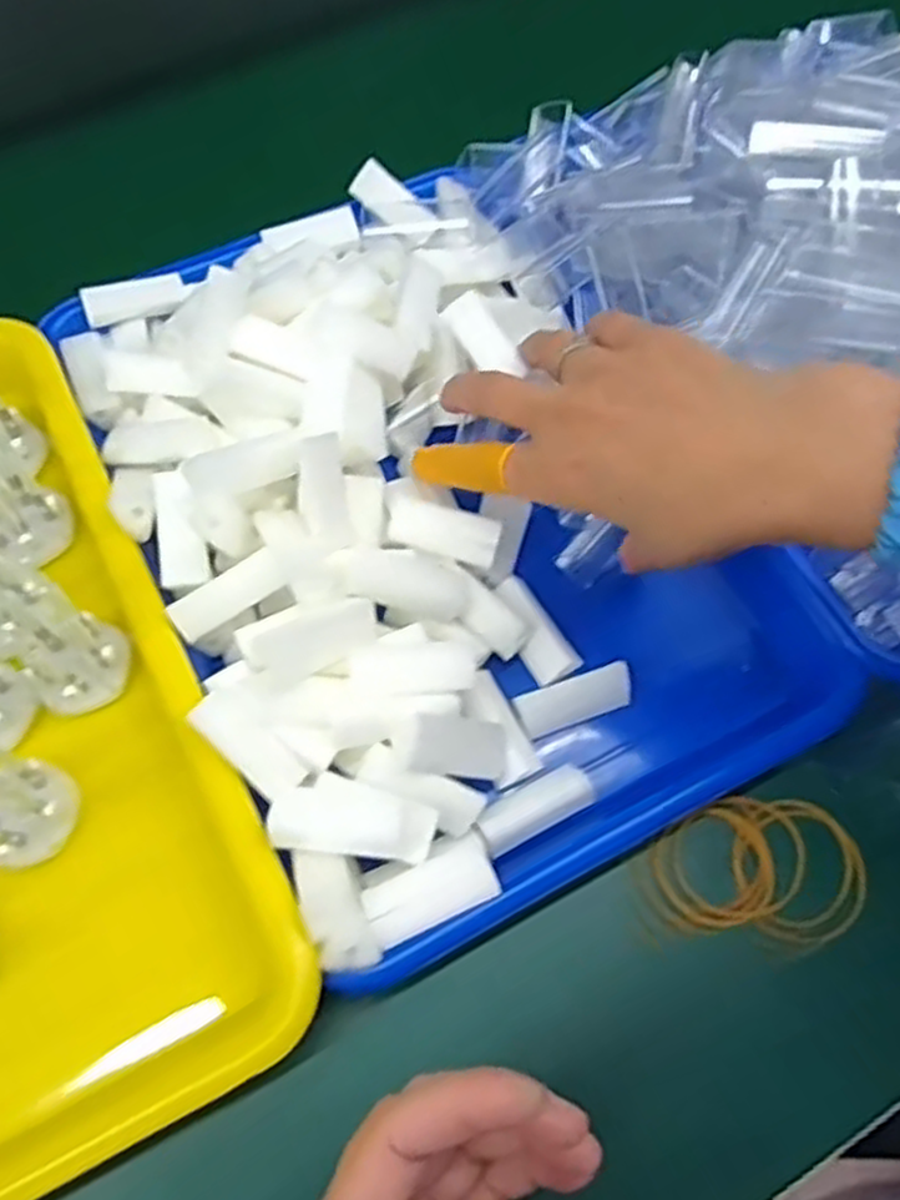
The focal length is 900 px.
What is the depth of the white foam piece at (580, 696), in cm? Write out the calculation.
Opposite edges: (519, 720), (631, 681)
Real size ≈ 4.7 cm
Size in pixels = √((631 - 519)² + (720 - 681)²) = 119 px
Depth = focal length · real size / size in pixels = 900 · 4.7 / 119 = 35.5 cm
